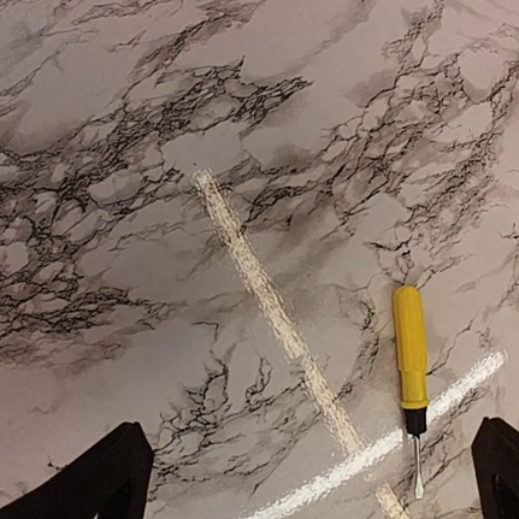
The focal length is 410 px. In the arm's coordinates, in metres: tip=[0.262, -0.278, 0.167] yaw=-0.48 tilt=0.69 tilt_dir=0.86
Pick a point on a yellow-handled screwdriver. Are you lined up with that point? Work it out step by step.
Yellow-handled screwdriver: pixel (408, 308)
Going straight down, the gripper lands at: (268, 386)
Offset right in the picture ≈ 0.090 m
Offset up in the picture ≈ 0.047 m
Picture right, in the arm's axes = (cos(yaw), sin(yaw)) = (cos(-0.48), sin(-0.48)) = (0.887, -0.462)
Picture up, in the arm's axes = (-sin(yaw), cos(yaw)) = (0.462, 0.887)
Move = offset right × picture right + offset up × picture up = 0.090 × (0.887, -0.462) + 0.047 × (0.462, 0.887) = (0.102, 0.000) m
Goal = tip + move = (0.262, -0.278) + (0.102, 0.000) = (0.364, -0.278) m
Length of the move = √(0.102² + 0.000²) = 0.102 m
Lined up (within 0.02 m)? 0.102 ≥ 0.02, so no
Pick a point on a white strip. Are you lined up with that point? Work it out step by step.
White strip: pixel (488, 365)
Going straight down, the gripper lands at: (268, 386)
Offset right in the picture ≈ 0.161 m
Offset up in the picture ≈ 0.003 m
Picture right, in the arm's axes = (cos(yaw), sin(yaw)) = (cos(-0.48), sin(-0.48)) = (0.887, -0.462)
Picture up, in the arm's axes = (-sin(yaw), cos(yaw)) = (0.462, 0.887)
Move = offset right × picture right + offset up × picture up = 0.161 × (0.887, -0.462) + 0.003 × (0.462, 0.887) = (0.144, -0.072) m
Goal = tip + move = (0.262, -0.278) + (0.144, -0.072) = (0.406, -0.350) m
Length of the move = √(0.144² + (-0.072)²) = 0.161 m
Lined up (within 0.02 m)? 0.161 ≥ 0.02, so no
